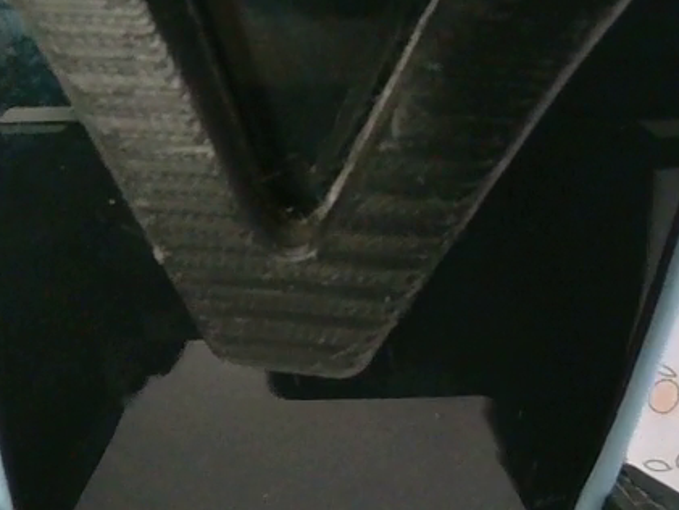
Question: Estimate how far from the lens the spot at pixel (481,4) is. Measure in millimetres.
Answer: 47 mm

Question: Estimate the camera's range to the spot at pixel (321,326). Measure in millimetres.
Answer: 65 mm

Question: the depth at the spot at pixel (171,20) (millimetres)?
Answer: 50 mm

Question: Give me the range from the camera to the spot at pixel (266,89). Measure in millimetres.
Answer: 61 mm

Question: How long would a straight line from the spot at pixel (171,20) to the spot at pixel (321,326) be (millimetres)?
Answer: 30 mm

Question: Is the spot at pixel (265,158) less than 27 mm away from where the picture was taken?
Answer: no

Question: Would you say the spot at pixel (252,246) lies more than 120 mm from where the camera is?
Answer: no

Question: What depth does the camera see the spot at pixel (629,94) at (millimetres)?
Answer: 68 mm

